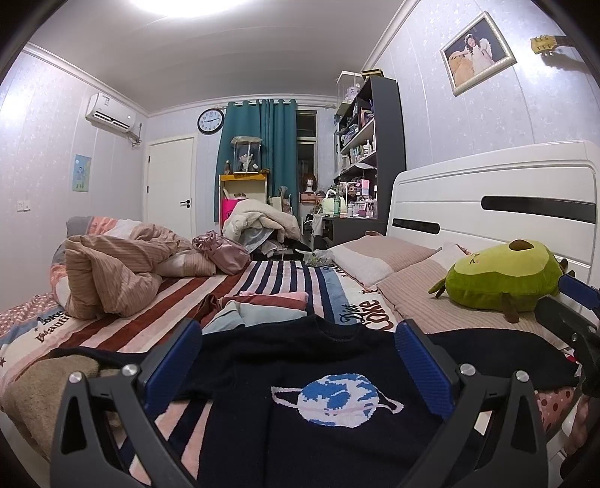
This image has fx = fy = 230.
I need to know which is nearer the camera, the striped cloth bedspread seen at <278, 278> or the dark knitted sweater seen at <300, 375>. Reply in plain English. Answer: Should be the dark knitted sweater.
Can you estimate how far the glossy white headboard seen at <488, 195> is from the dark knitted sweater seen at <300, 375>? Round it. Reply in plain English. Answer: Roughly 36 inches.
For this image, determine the depth of the spot at pixel <141, 117>. Round it. Reply in plain English. Answer: The spot at pixel <141, 117> sits about 98 inches away.
closer to camera: the spot at pixel <148, 383> or the glossy white headboard seen at <488, 195>? Reply in plain English. Answer: the spot at pixel <148, 383>
Estimate the distance that separates the striped cloth bedspread seen at <278, 278> and the spot at pixel <260, 307>. Round it. Reply in plain English. Answer: Approximately 23 inches.
What is the distance between the camera and the spot at pixel <178, 137>? Round it. Reply in plain English. Answer: The depth is 111 inches.
Along the camera's optical axis, how much farther is the spot at pixel <293, 162> than the spot at pixel <388, 399>? Round it. Reply in plain English. Answer: Around 102 inches deeper.
When you look at this photo, can you tell me which of the two, the spot at pixel <260, 307> or the spot at pixel <451, 228>, is positioned farther away from the camera that took it? Reply in plain English. Answer: The spot at pixel <451, 228> is deeper.
